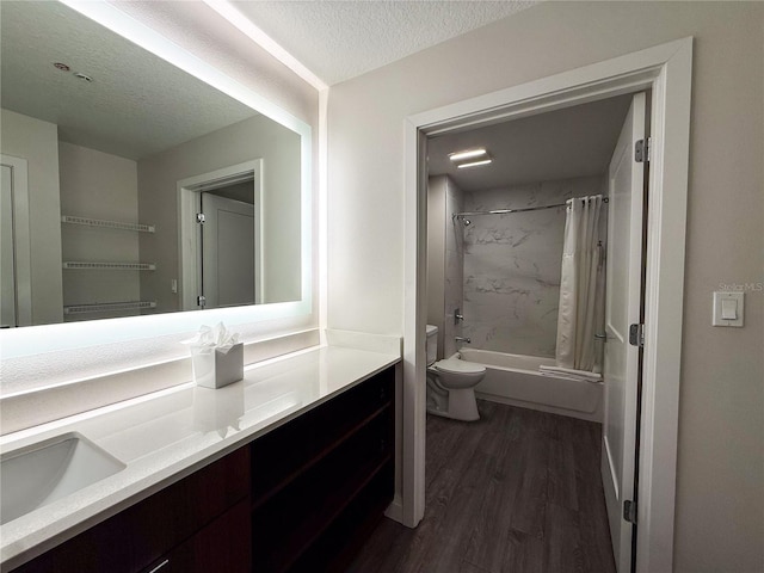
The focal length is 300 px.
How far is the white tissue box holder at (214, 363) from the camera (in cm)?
116.6
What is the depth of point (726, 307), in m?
1.00
